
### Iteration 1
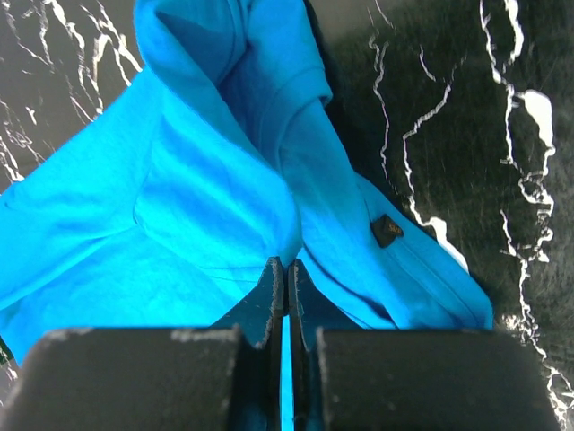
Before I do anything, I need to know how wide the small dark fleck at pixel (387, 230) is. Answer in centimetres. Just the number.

1.4


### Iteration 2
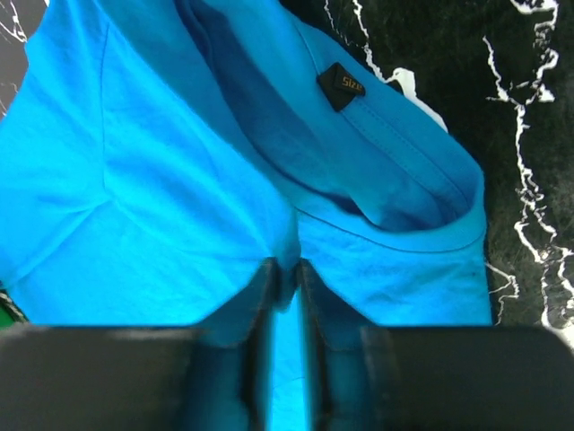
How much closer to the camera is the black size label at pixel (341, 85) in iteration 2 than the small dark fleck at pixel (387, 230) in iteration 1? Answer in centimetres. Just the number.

4.2

